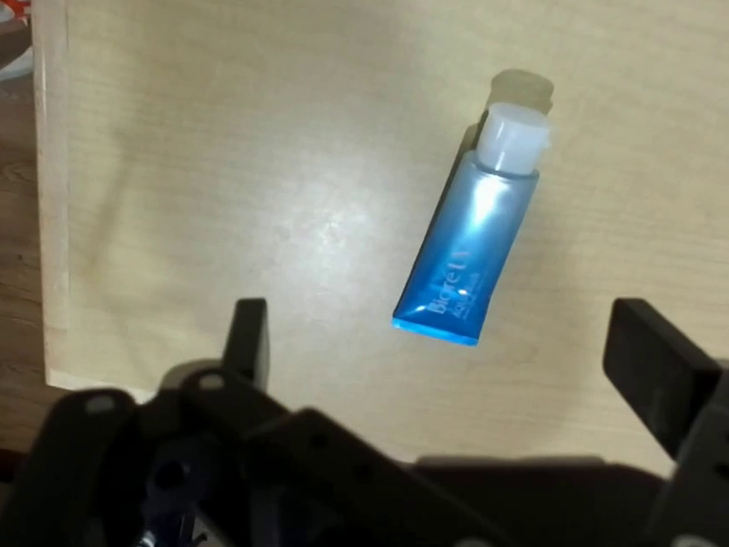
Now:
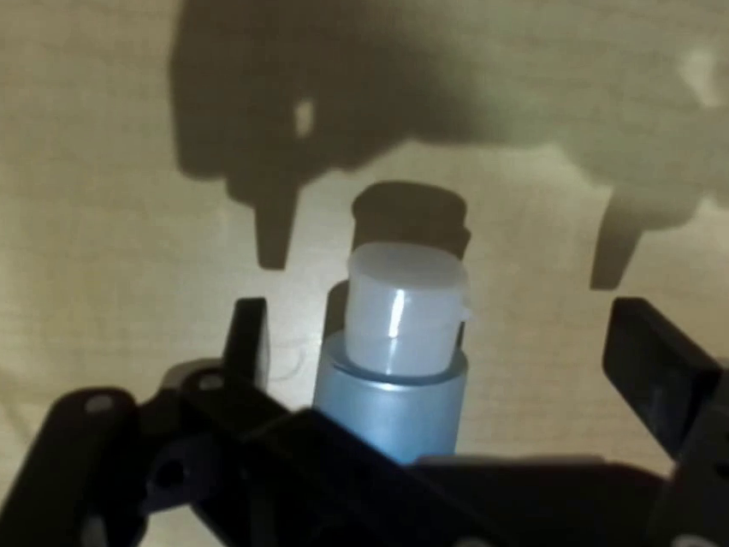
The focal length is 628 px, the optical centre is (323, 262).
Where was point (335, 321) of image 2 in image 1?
[466, 146]
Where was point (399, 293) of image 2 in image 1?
[512, 126]
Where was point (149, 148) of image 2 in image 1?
[386, 32]
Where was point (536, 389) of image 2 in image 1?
[569, 200]
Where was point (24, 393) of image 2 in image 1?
[273, 170]
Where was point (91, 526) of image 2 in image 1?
on the gripper
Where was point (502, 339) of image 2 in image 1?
[557, 168]
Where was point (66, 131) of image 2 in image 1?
[341, 16]
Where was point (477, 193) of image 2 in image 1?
[562, 80]
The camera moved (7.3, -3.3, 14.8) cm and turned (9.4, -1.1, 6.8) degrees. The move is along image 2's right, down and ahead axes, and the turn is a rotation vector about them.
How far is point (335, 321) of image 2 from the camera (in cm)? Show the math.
Match in image 1: (466, 146)
Lens distortion: small
Corrected for the turn = (466, 146) rotated by (-9.4, 1.1, -6.8) degrees = (467, 233)
Parallax in x = 467 − 335 = 132 px
Pixels from centre = 467 − 323 = 144 px
Depth = (focal length × move right − pixels from centre × move ahead) ÷ parallax = (628 × 7.3 − 144 × 14.8) ÷ 132 = (4584.4 − 2131.2) ÷ 132 = 2453.2 ÷ 132 = 18.6 cm
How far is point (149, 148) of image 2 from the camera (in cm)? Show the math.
Match in image 1: (386, 32)
Lens distortion: small
Corrected for the turn = (386, 32) rotated by (-9.4, 1.1, -6.8) degrees = (375, 136)
Parallax in x = 375 − 149 = 226 px
Pixels from centre = 375 − 323 = 52 px
Depth = (focal length × move right − pixels from centre × move ahead) ÷ parallax = (628 × 7.3 − 52 × 14.8) ÷ 226 = (4584.4 − 769.6) ÷ 226 = 3814.8 ÷ 226 = 16.9 cm
